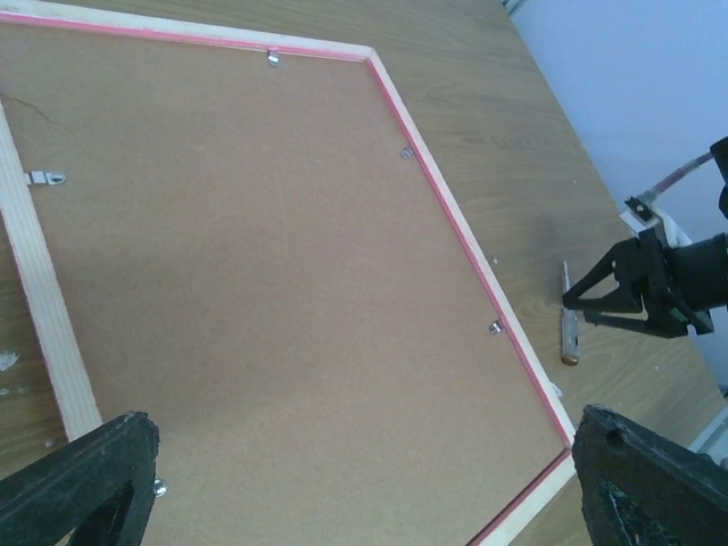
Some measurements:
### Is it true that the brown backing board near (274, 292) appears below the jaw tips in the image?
No.

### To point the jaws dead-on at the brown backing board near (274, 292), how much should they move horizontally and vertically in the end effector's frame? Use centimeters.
The gripper should go 6.0 cm left and 6.7 cm down.

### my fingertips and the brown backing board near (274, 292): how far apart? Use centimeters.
Estimated at 21.5 cm.

